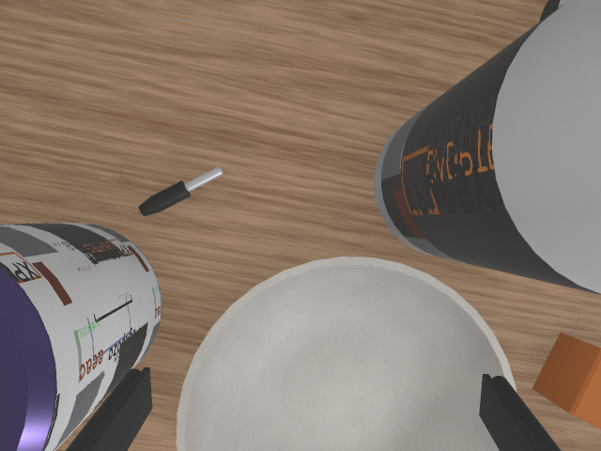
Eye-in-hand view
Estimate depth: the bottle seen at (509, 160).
Somewhere near 93 millimetres.
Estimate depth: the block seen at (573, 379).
Somewhere near 201 millimetres.
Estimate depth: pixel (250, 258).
Somewhere near 215 millimetres.
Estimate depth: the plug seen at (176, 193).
Somewhere near 205 millimetres.
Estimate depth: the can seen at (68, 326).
Somewhere near 118 millimetres.
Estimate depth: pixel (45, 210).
Somewhere near 210 millimetres.
